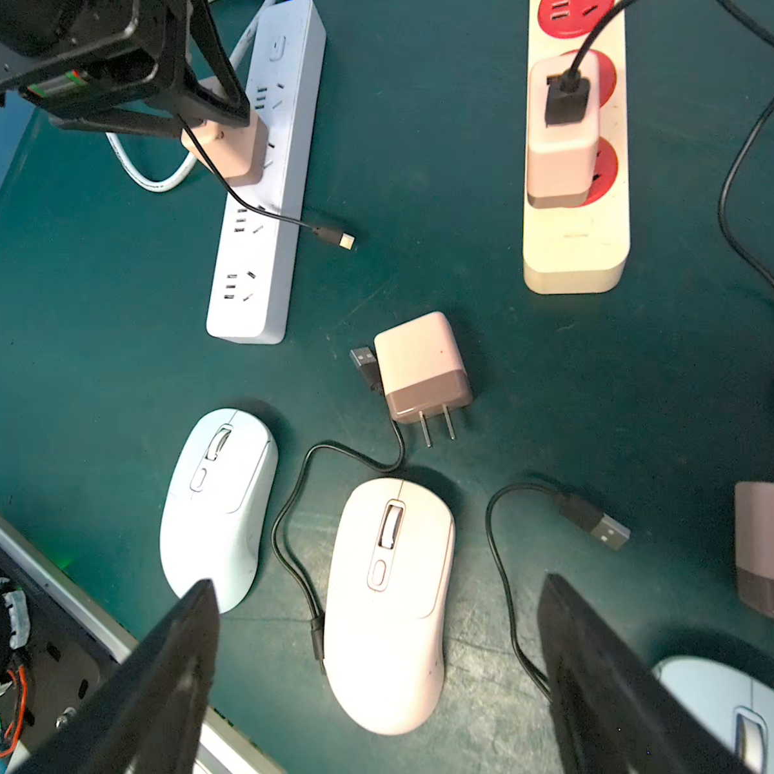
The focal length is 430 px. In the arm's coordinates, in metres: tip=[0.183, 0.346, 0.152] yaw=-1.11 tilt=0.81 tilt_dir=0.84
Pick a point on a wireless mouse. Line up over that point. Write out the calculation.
Wireless mouse: pixel (396, 527)
Where the gripper would land: (468, 550)
Offset right in the image ≈ -0.029 m
Offset up in the image ≈ 0.011 m
Image right, in the arm's axes = (cos(yaw), sin(yaw)) = (cos(-1.11), sin(-1.11)) = (0.445, -0.896)
Image up, in the arm's axes = (-sin(yaw), cos(yaw)) = (0.896, 0.445)
Move = offset right · image right + offset up · image up = -0.029 · (0.445, -0.896) + 0.011 · (0.896, 0.445) = (-0.003, 0.031) m
Goal = tip + move = (0.183, 0.346) + (-0.003, 0.031) = (0.180, 0.377) m
Distance to move = √((-0.003)² + 0.031²) = 0.031 m
Already lined up (within 0.02 m)? 0.031 ≥ 0.02, so no
